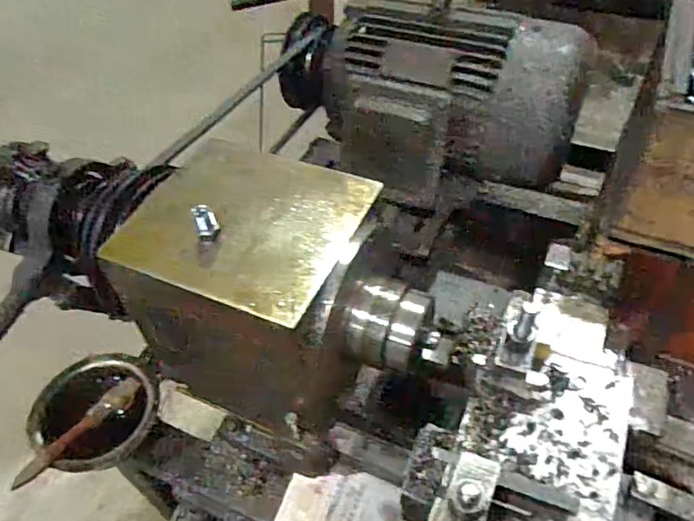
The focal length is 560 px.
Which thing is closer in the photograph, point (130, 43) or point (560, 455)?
point (560, 455)

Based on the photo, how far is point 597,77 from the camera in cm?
115.7

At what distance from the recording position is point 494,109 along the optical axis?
617mm

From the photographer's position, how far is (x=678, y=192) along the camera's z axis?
50.7 cm

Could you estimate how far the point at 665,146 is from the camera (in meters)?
0.485

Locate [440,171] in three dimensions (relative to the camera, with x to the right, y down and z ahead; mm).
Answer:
(109, -103, 648)

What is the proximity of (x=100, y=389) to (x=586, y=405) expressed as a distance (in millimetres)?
496

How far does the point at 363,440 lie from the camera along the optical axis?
0.492 metres

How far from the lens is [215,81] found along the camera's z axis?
88.6cm

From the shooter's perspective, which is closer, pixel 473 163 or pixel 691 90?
pixel 691 90

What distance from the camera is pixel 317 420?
503 mm

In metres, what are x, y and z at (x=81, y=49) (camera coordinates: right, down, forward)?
(-0.333, -0.264, 0.704)

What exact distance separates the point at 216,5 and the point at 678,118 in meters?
0.670

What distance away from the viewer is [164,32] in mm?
812

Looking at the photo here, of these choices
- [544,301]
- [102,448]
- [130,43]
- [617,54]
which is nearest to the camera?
[544,301]

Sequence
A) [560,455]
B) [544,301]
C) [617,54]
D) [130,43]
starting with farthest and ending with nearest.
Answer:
[617,54]
[130,43]
[544,301]
[560,455]

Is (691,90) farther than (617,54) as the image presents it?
No

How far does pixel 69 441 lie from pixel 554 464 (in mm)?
481

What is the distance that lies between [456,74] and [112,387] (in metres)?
0.519

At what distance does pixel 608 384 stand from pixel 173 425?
46.1cm

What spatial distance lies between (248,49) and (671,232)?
0.686 m

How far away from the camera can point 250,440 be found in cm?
62.4

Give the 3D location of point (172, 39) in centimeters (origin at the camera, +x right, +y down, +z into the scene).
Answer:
(-25.6, -32.3, 82.1)
